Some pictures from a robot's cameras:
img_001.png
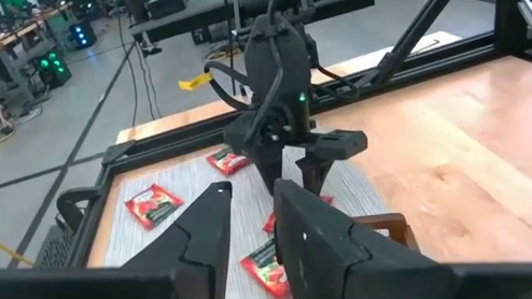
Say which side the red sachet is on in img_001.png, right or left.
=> left
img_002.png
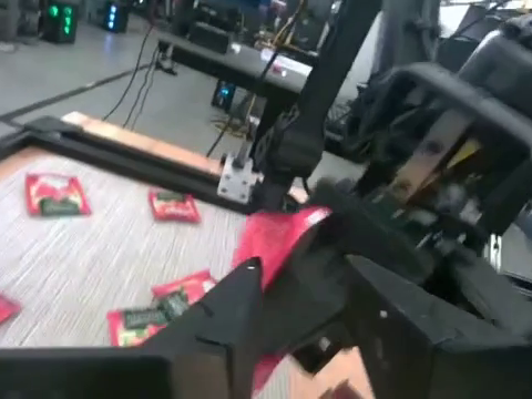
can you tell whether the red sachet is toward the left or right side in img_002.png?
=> left
